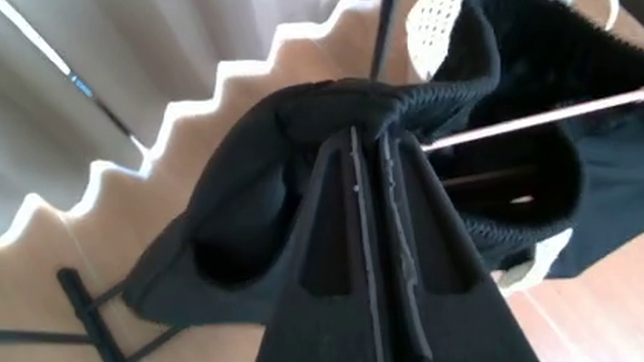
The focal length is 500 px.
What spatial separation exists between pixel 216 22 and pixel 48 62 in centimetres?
39.6

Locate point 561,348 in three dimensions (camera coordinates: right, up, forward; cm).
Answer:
(57.0, -39.8, 117.8)

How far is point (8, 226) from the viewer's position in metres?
1.282

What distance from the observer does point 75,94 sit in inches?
41.81

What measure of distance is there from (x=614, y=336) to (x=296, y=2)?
1149mm

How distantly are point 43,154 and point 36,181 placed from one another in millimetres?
88

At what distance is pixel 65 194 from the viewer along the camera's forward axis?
4.234ft

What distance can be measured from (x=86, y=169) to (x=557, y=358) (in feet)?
4.109

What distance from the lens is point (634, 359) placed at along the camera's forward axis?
1.158 metres

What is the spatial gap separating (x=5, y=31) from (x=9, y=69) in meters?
0.092

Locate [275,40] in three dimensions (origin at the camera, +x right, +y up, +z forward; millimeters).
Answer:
(-132, 403, 1431)

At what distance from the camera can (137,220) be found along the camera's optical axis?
1328mm

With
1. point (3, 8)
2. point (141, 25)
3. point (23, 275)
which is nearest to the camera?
point (3, 8)

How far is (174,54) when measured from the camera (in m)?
1.187

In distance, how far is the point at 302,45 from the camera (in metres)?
1.483

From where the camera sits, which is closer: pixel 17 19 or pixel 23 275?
pixel 17 19

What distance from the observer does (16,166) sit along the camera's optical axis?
110.7 cm

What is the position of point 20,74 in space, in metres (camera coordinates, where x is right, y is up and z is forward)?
(-0.559, 0.198, 0.931)

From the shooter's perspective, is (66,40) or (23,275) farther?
(23,275)

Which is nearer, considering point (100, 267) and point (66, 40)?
point (66, 40)

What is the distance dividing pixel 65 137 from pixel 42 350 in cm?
52.5

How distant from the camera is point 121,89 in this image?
3.781 ft

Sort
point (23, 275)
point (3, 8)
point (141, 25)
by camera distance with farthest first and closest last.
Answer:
point (23, 275) > point (141, 25) > point (3, 8)
